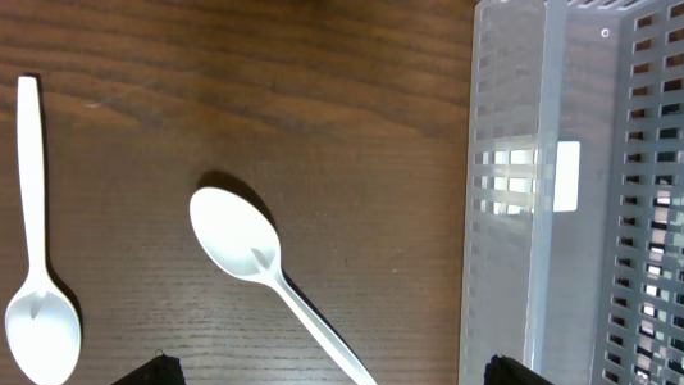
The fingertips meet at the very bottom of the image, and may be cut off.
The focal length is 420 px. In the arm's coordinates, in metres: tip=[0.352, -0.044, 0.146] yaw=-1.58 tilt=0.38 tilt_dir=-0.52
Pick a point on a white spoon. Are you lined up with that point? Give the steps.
White spoon: pixel (237, 235)
Spot straight below the gripper: (278, 259)
Offset right in the picture ≈ -0.022 m
Offset up in the picture ≈ 0.014 m
Picture right, in the arm's axes = (cos(yaw), sin(yaw)) = (cos(-1.58), sin(-1.58)) = (-0.009, -1.000)
Picture up, in the arm's axes = (-sin(yaw), cos(yaw)) = (1.000, -0.009)
Move = offset right × picture right + offset up × picture up = -0.022 × (-0.009, -1.000) + 0.014 × (1.000, -0.009) = (0.014, 0.022) m
Target = tip + move = (0.352, -0.044) + (0.014, 0.022) = (0.366, -0.022) m
Length of the move = √(0.014² + 0.022²) = 0.026 m
Lined up (within 0.02 m)? 0.026 ≥ 0.02, so no
